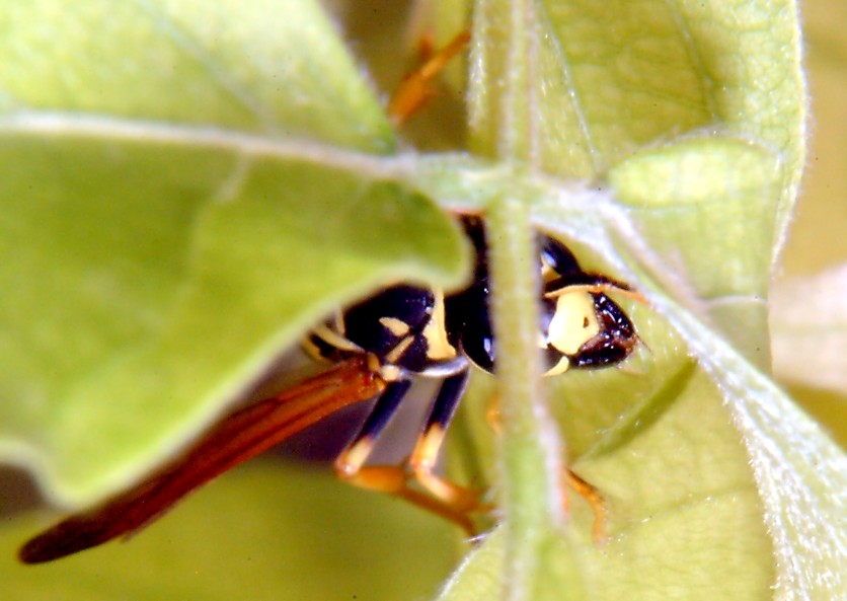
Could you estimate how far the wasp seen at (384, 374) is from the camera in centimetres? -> Approximately 5.0 cm.
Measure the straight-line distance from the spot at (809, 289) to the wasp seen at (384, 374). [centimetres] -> Roughly 1.5 cm.
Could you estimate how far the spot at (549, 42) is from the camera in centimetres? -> The spot at (549, 42) sits about 4.1 cm away.
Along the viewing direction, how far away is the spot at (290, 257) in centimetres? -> 3.1 cm from the camera.
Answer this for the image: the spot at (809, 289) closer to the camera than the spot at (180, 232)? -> no
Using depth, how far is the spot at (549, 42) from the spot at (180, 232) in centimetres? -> It's about 1.3 cm.
